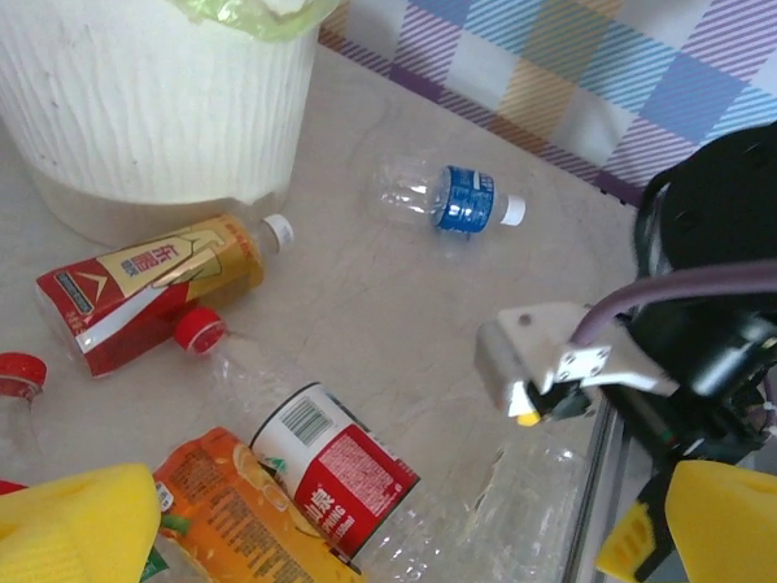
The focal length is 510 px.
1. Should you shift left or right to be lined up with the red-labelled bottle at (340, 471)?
Left.
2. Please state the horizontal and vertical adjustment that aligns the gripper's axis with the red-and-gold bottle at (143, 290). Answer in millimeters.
173 mm left; 68 mm down.
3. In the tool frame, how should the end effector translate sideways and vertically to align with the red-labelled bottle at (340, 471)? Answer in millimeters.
39 mm left; 146 mm down.
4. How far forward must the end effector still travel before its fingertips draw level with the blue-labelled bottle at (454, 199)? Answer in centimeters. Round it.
42 cm.
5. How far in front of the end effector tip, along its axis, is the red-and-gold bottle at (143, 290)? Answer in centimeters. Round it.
23 cm.
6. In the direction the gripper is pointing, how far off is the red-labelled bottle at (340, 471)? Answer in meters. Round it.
0.15 m.
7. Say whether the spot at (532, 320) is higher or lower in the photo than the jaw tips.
Higher.
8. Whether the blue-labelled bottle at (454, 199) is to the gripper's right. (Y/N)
Y.
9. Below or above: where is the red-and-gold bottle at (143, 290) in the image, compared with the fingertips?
Above.
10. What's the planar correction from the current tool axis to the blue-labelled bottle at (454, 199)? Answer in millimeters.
46 mm right; 59 mm down.
